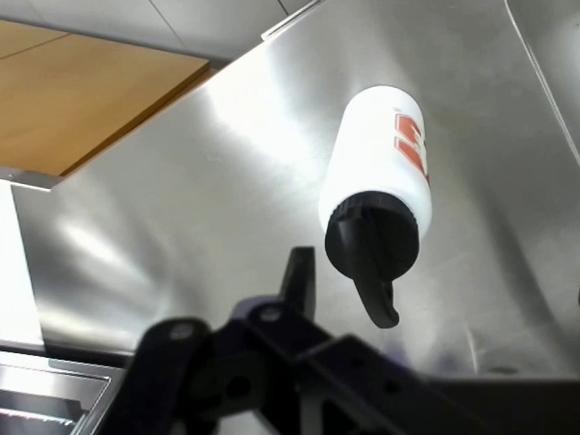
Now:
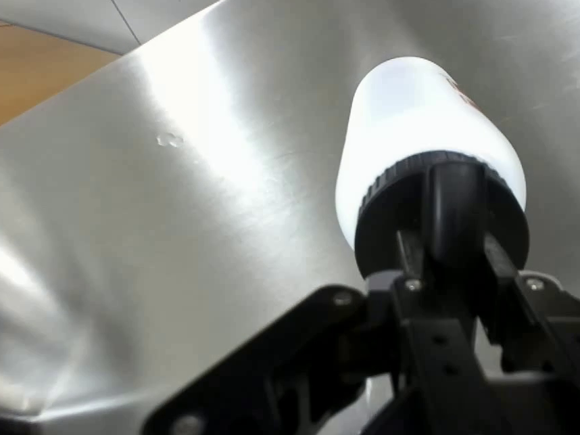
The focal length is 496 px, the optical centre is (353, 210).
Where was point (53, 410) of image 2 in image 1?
hidden
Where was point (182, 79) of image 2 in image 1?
[218, 114]
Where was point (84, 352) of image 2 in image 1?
[168, 309]
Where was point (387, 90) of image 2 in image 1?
[355, 129]
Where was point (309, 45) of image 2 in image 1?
[308, 82]
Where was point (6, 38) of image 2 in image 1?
[67, 48]
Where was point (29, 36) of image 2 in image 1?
[85, 43]
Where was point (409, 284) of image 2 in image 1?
on the gripper
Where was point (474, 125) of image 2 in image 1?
[393, 170]
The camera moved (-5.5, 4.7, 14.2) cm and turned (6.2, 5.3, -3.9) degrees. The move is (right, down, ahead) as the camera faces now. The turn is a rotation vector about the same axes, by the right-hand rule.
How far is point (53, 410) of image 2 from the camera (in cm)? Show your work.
In image 1: hidden, so can't triangulate
Estimated depth ≈ 58.2 cm
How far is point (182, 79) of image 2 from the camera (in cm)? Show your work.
In image 1: (218, 114)
Lens distortion: small
With the camera's turn undone = (218, 114) rotated by (-6.2, -5.3, 3.9) degrees = (175, 156)
Shift in y = 156 − 79 = 77 px
Pixels from centre = 156 − 210 = -54 px
Depth = (focal length × move down − pixels from centre × move ahead) ÷ shift = (496 × 4.7 − (-54) × 14.2) ÷ 77 = (2331.2 − (-766.8)) ÷ 77 = 3098 ÷ 77 = 40.2 cm
